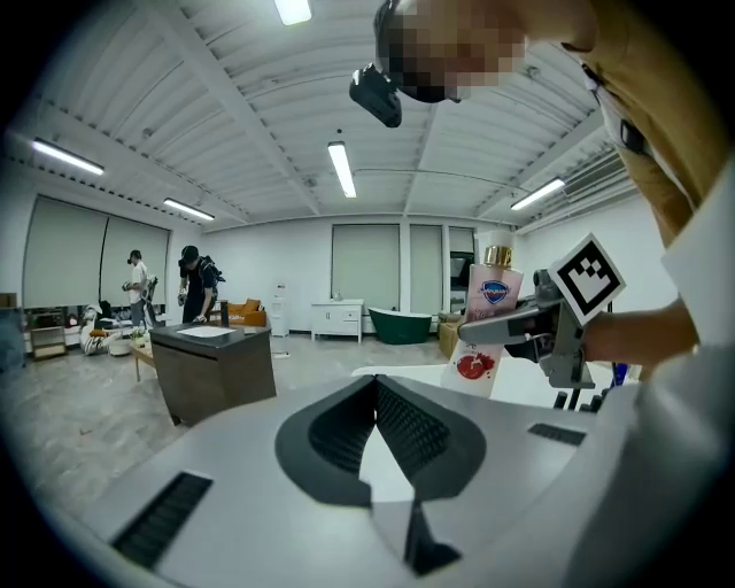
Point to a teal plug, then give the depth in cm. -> teal plug not found
What depth would a depth sensor at the camera report for the bottle? -> 18 cm
